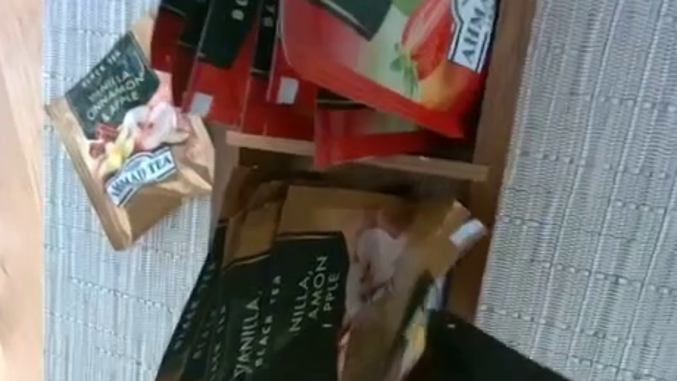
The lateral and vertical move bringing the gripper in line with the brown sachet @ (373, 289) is 2 millimeters left and 11 millimeters up.
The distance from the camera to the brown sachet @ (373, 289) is 102 millimeters.
